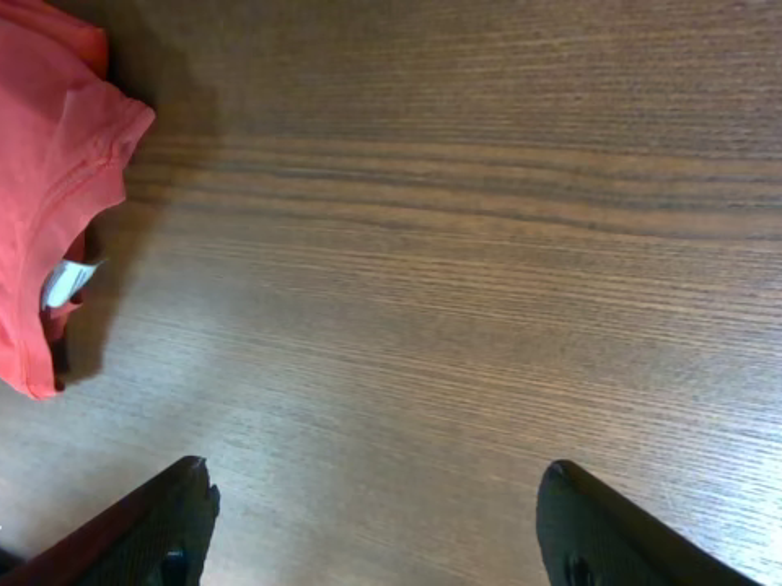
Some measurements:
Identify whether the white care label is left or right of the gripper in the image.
left
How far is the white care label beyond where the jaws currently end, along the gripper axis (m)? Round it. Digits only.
0.20
